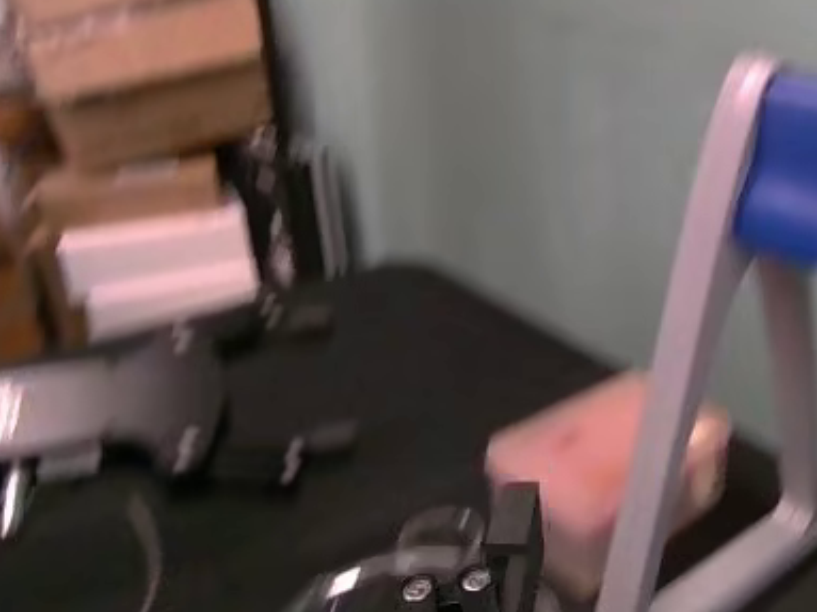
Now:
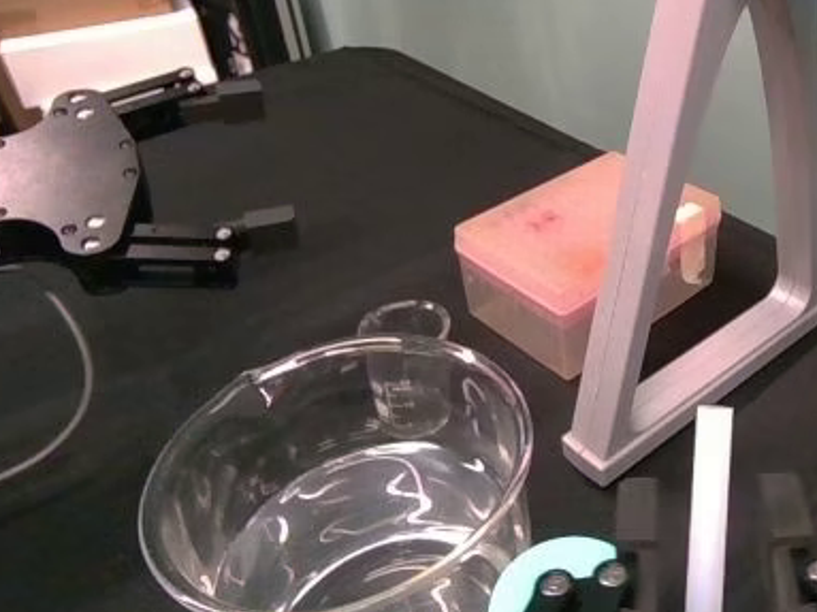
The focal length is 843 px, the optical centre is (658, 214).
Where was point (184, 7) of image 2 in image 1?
[233, 202]
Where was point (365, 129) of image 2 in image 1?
[404, 339]
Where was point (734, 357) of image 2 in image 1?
[741, 575]
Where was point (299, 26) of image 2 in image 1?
[337, 223]
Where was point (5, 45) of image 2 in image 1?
[65, 242]
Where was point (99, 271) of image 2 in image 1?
[181, 484]
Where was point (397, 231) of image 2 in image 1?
[431, 441]
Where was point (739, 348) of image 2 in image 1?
[746, 565]
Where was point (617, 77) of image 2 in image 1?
[635, 288]
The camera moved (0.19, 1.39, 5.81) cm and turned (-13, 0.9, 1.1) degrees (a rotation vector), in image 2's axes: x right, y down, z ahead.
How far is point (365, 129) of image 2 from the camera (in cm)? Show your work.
In image 1: (404, 339)
Lens distortion: small
With the camera's turn undone = (404, 339) rotated by (13, -0.9, -1.1) degrees = (392, 152)
Disparity in x = 392 - 365 = 27 px
Pixels from centre = 392 - 658 = -266 px
Depth = (focal length * move right - pixels from centre * move ahead) / disparity = (843 * 0.19 - (-266) * 5.81) / 27 = (160.17 - (-1545.46)) / 27 = 1705.63 / 27 = 63.2 cm
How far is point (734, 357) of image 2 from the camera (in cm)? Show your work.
In image 1: (741, 575)
Lens distortion: small
With the camera's turn undone = (741, 575) rotated by (13, -0.9, -1.1) degrees = (727, 364)
Disparity in x = 727 - 734 = -7 px, too small to triangulate
Estimated depth ~ 39.5 cm
